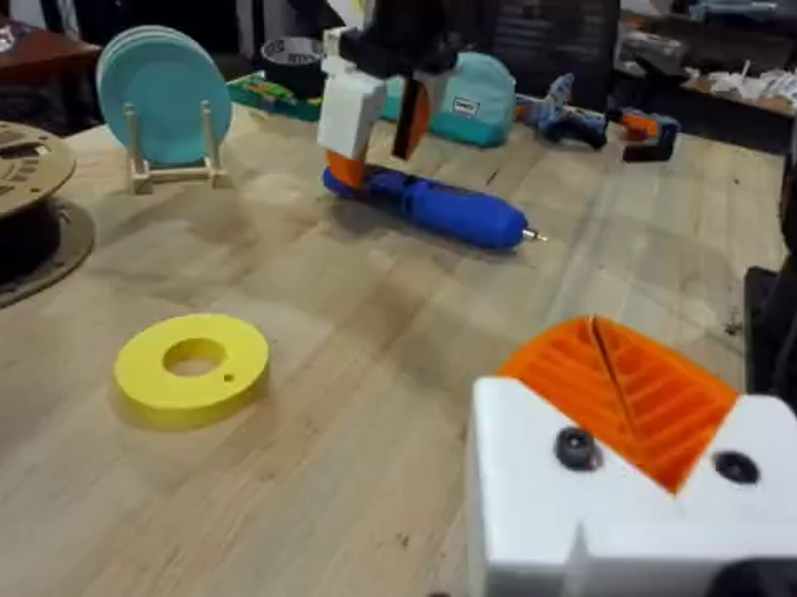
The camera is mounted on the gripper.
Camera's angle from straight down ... 55°
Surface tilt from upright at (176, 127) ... 5°
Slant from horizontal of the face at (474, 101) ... 59°
